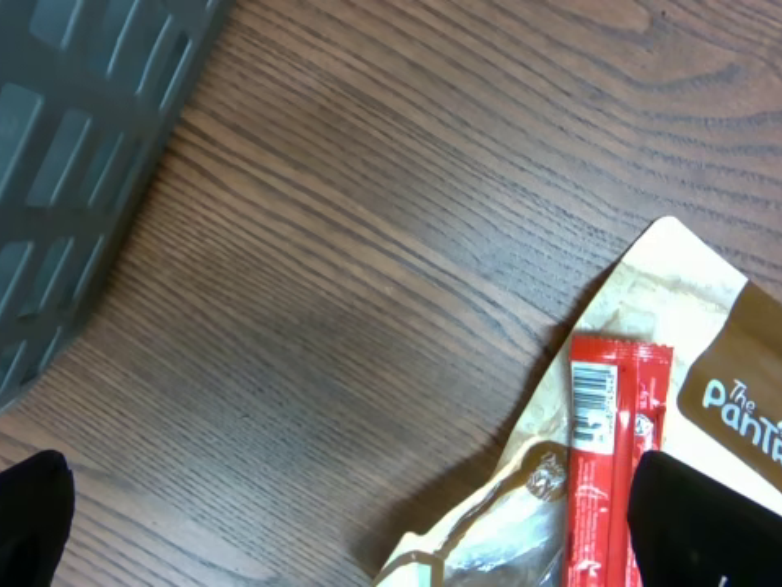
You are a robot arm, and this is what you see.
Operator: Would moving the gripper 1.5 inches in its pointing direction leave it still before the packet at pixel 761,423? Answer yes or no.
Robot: Yes.
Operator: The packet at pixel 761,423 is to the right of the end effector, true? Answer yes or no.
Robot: Yes.
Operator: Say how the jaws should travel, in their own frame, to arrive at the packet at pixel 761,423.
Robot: Right 6.2 inches, then down 2.3 inches, then forward 3.4 inches.
